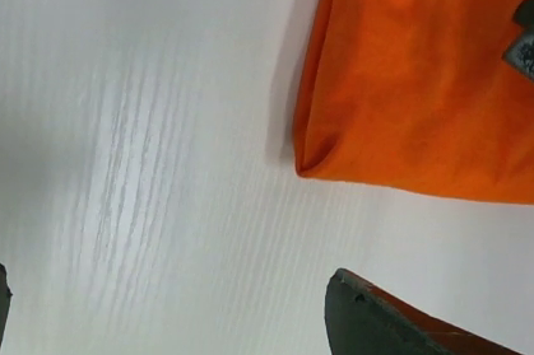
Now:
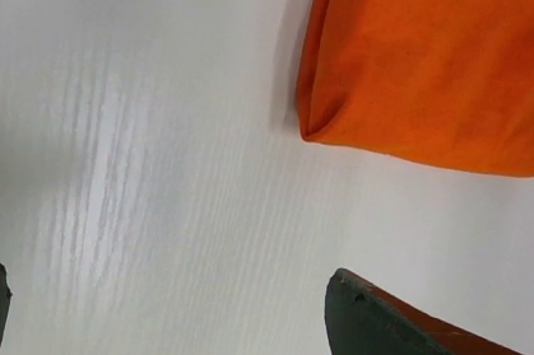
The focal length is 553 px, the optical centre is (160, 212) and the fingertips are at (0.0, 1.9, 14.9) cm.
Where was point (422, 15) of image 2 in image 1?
[419, 52]
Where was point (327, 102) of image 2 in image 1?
[320, 140]
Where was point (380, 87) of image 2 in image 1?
[375, 124]
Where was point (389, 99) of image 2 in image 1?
[385, 136]
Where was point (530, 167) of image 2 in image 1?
out of view
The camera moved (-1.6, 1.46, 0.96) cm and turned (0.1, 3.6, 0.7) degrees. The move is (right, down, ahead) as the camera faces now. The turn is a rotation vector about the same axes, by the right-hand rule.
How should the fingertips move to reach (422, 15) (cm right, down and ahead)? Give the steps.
In image 1: (419, 52)
Lens distortion: small
Corrected for the turn = (419, 52) rotated by (-0.1, -3.6, -0.7) degrees = (376, 54)
Disparity in x = 376 - 422 = -46 px
Pixels from centre = 376 - 160 = 216 px
Depth = (focal length × move right - pixels from centre × move ahead) / disparity = (553 × (-1.6) - 216 × 0.96) / (-46) = (-884.8 - 207.36) / (-46) = -1092.16 / (-46) = 23.7 cm
Right of the camera = (x - centre x) × depth / focal length = (422 - 160) × 23.7 / 553 = 11.2 cm
Down from the camera = (y - centre y) × depth / focal length = (15 - 212) × 23.7 / 553 = -8.4 cm
From the fingertips = (right, down, depth) - fingertips = (11.2, -8.4, 23.7) - (0.0, 1.9, 14.9) = (11.2, -10.3, 8.8) cm
Would the fingertips close on that exact spot? no
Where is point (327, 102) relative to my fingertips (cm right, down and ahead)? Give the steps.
In image 1: (320, 140)
Lens distortion: small
Corrected for the turn = (320, 140) rotated by (-0.1, -3.6, -0.7) degrees = (282, 140)
Disparity in x = 282 - 327 = -45 px
Pixels from centre = 282 - 160 = 122 px
Depth = (focal length × move right - pixels from centre × move ahead) / disparity = (553 × (-1.6) - 122 × 0.96) / (-45) = (-884.8 - 117.12) / (-45) = -1001.92 / (-45) = 22.3 cm
Right of the camera = (x - centre x) × depth / focal length = (327 - 160) × 22.3 / 553 = 6.7 cm
Down from the camera = (y - centre y) × depth / focal length = (102 - 212) × 22.3 / 553 = -4.4 cm
From the fingertips = (right, down, depth) - fingertips = (6.7, -4.4, 22.3) - (0.0, 1.9, 14.9) = (6.7, -6.3, 7.4) cm
Would the fingertips close on that exact spot? no
